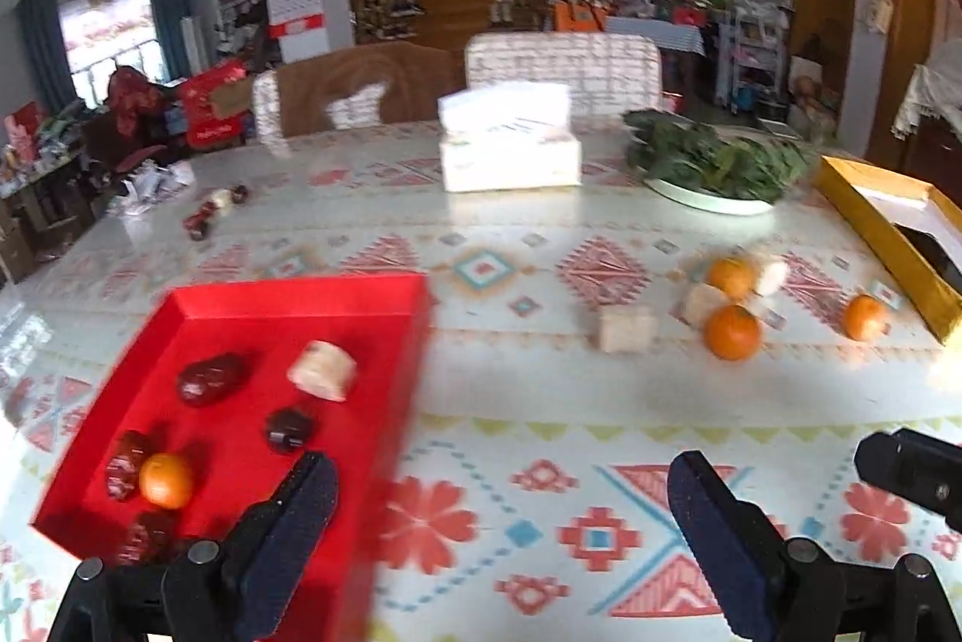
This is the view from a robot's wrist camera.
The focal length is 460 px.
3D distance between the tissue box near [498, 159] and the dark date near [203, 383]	33.5 cm
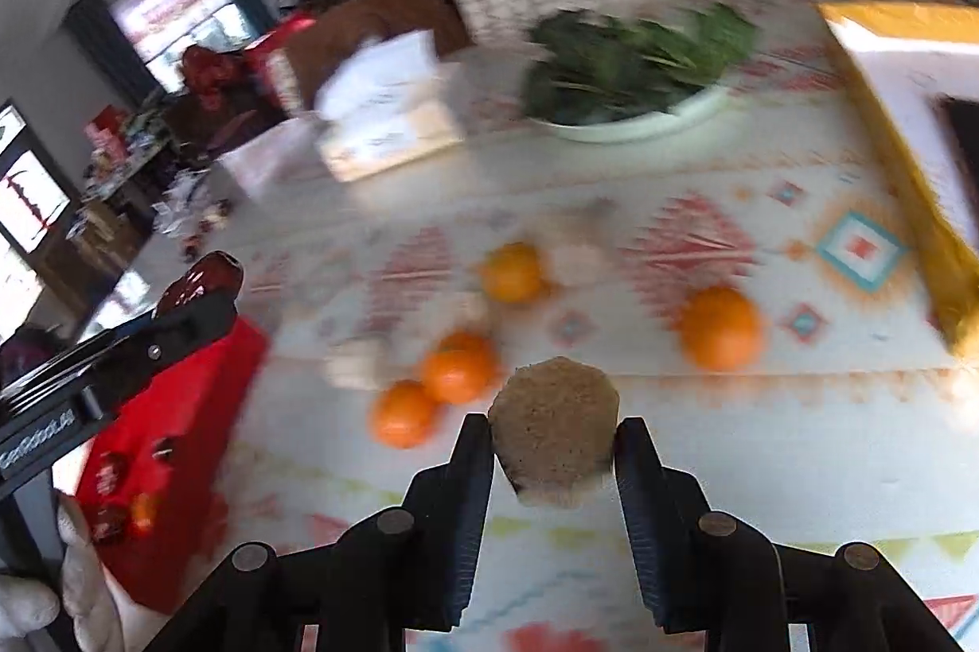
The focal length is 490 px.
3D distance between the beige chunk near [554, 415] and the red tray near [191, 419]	29.4 cm
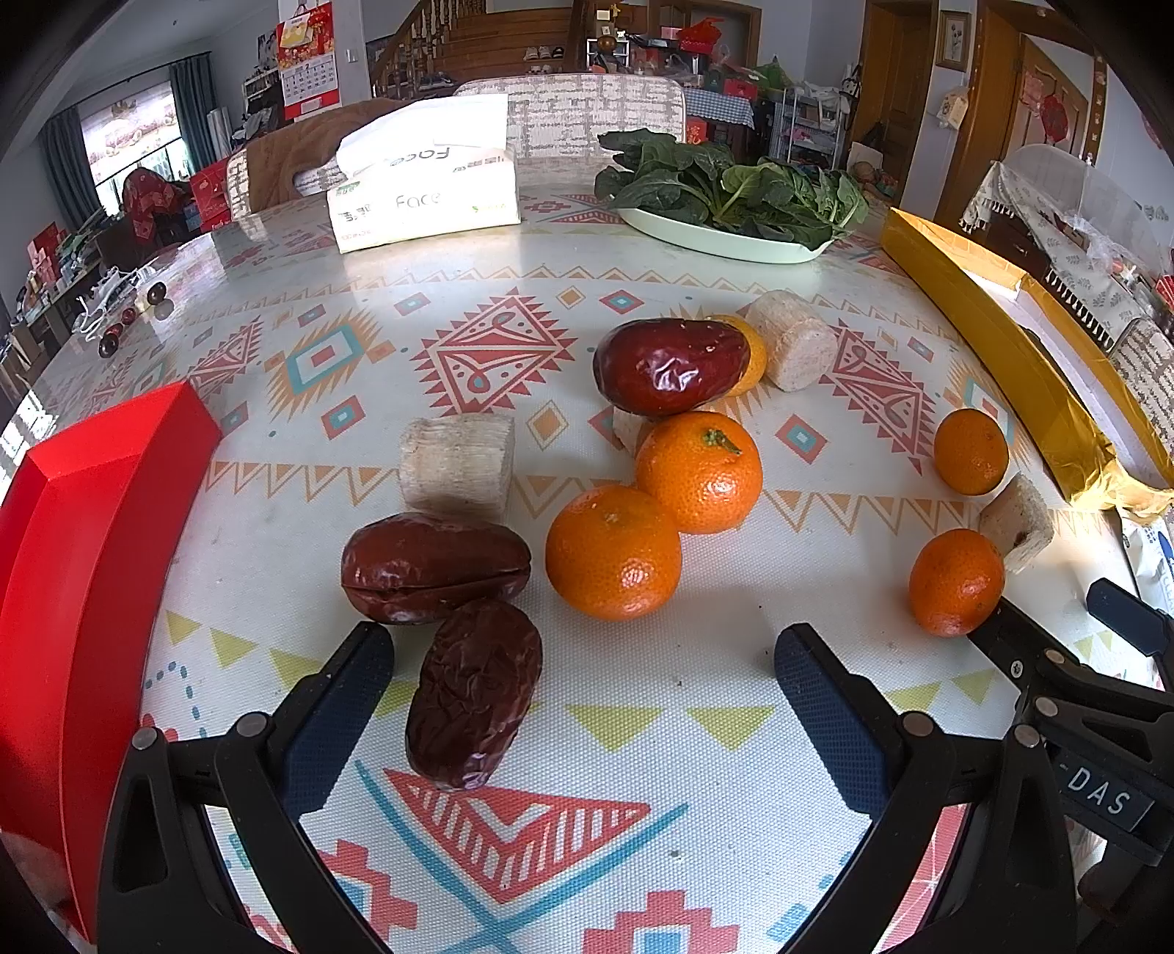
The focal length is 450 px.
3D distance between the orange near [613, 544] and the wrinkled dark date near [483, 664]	3.9 cm
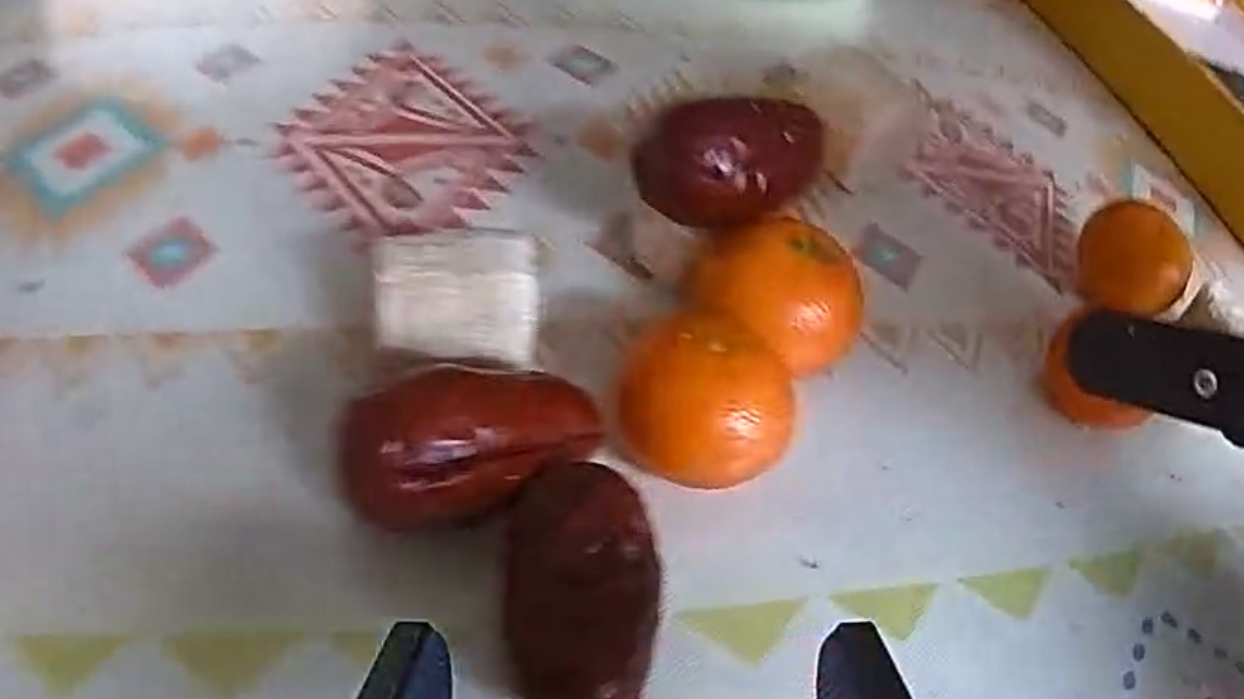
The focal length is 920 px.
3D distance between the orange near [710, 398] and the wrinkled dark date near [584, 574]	4.3 cm
